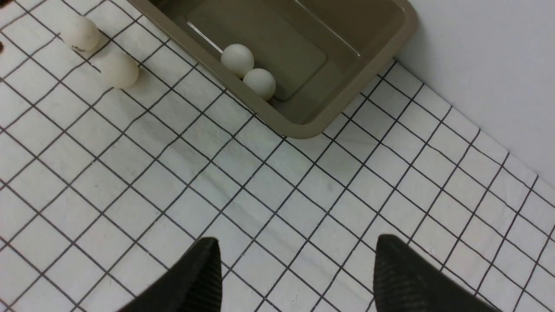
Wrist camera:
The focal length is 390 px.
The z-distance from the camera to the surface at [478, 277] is 47cm.
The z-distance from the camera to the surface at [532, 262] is 48cm.
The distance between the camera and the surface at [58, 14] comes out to 48cm.
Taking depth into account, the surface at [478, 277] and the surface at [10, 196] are 53cm apart.
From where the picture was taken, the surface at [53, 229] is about 41cm away.
